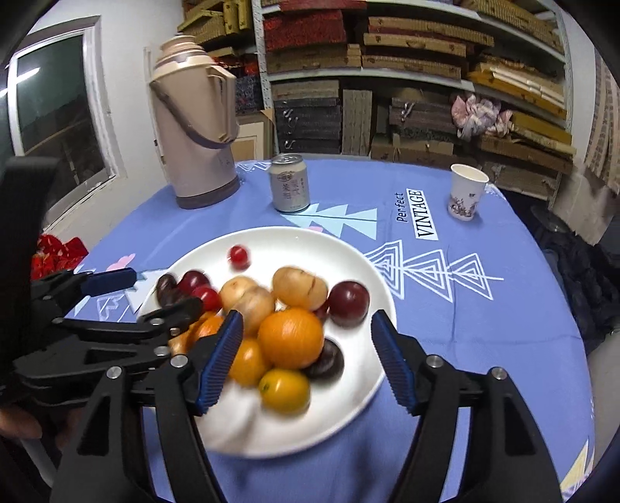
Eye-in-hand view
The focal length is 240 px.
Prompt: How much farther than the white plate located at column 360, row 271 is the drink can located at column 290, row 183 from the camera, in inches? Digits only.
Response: 4.9

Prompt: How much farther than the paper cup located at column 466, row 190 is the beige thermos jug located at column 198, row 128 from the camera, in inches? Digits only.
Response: 2.1

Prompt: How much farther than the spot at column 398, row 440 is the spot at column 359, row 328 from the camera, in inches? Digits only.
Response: 3.1

